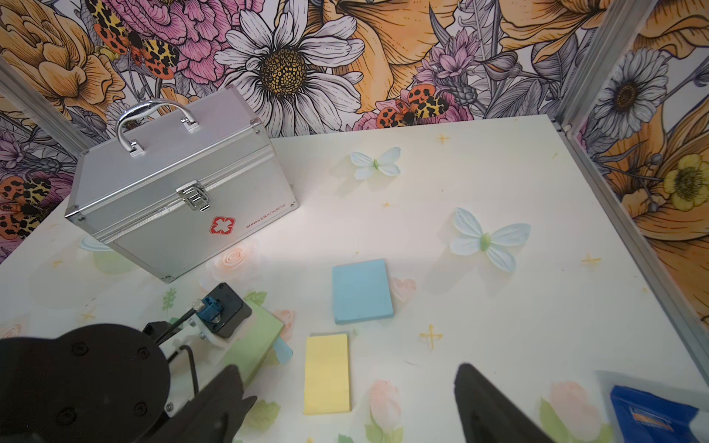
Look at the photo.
In this image, is the blue gauze bandage packet at pixel (639, 408) less than 0.5 meters from the tips of the fingers? -> yes
Find the left/right offset of the yellow square at pixel (326, 348) relative to the tips of the gripper. Report lengths in meters. Reply in plain English. -> 0.029 meters to the left, roughly.
How far past the fingertips, in the pointing direction, is the yellow square at pixel (326, 348) (meters)? Reply in plain English. -> Something like 0.155 meters.
